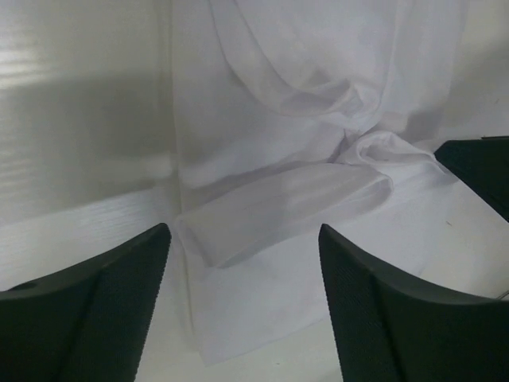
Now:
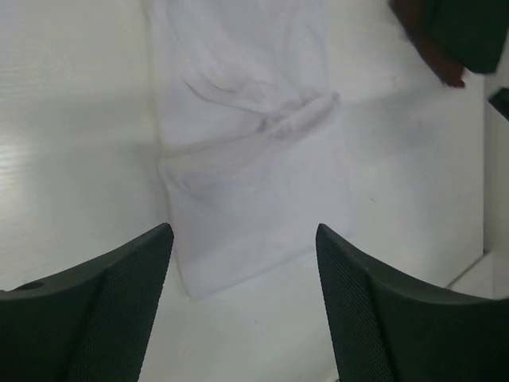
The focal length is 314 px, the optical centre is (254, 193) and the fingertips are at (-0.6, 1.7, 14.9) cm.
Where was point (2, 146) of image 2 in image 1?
out of view
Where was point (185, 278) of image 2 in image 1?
[199, 335]
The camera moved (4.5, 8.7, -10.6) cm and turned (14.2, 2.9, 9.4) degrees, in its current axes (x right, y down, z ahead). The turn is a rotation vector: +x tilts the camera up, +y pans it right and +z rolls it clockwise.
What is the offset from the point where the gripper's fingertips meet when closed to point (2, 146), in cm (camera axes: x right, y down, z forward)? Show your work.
Same point in image 1: out of view, so can't triangulate
Depth ≈ 21.9 cm
Right of the camera ≈ -17.8 cm
Down from the camera ≈ -3.3 cm
Offset = (right, down, depth) - fingertips = (-17.8, -3.3, 21.9) - (-0.6, 1.7, 14.9) = (-17.2, -5.0, 7.0) cm
If I closed now, would that point be between the fingertips? no
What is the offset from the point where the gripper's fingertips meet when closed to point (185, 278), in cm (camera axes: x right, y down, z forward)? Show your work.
Same point in image 1: (199, 335)
Lens distortion: small
Without the rotation = (199, 335) rotated by (-14.2, -2.9, -9.4) degrees = (207, 455)
Parallax in y = 455 - 278 = 177 px
Pixels from centre = 455 - 193 = 262 px
Depth = (focal length · move down - pixels from centre · move ahead) / parallax = (314 · 8.7 - 262 · (-10.6)) / 177 = (2731.8 - (-2777.2)) / 177 = 5509 / 177 = 31.1 cm
Right of the camera = (x - centre x) · depth / focal length = (185 - 254) · 31.1 / 314 = -6.8 cm
Down from the camera = (y - centre y) · depth / focal length = (278 - 193) · 31.1 / 314 = 8.4 cm
Offset = (right, down, depth) - fingertips = (-6.8, 8.4, 31.1) - (-0.6, 1.7, 14.9) = (-6.2, 6.7, 16.2) cm
If I closed now, would that point be between the fingertips? no
